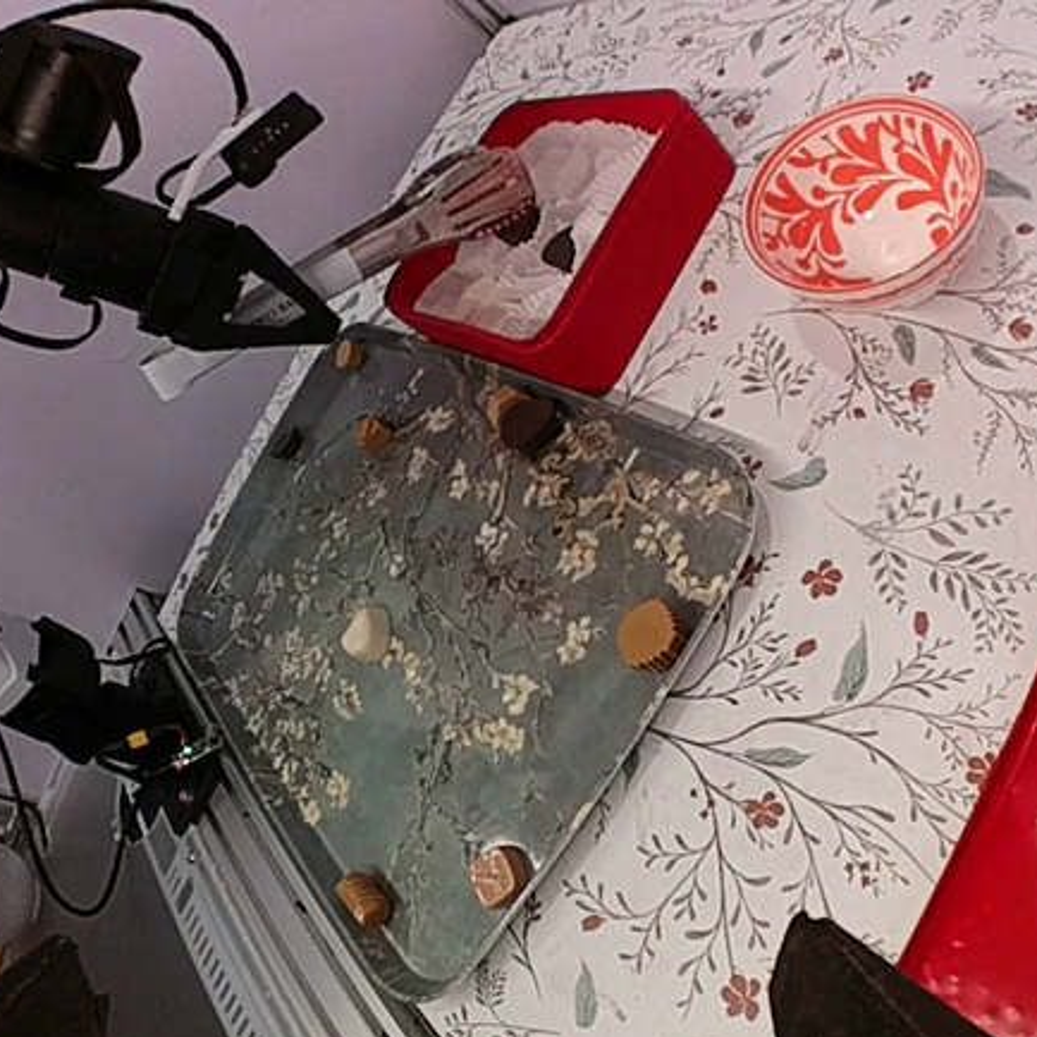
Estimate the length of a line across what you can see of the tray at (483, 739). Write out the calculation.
Actual span ≈ 30.8 cm
Edges: (297, 856), (570, 395)
Span in pixels = √((570 - 297)² + (856 - 395)²) = 536 px
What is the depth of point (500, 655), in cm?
41.4
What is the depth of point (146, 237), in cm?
36.3
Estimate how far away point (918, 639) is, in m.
0.267
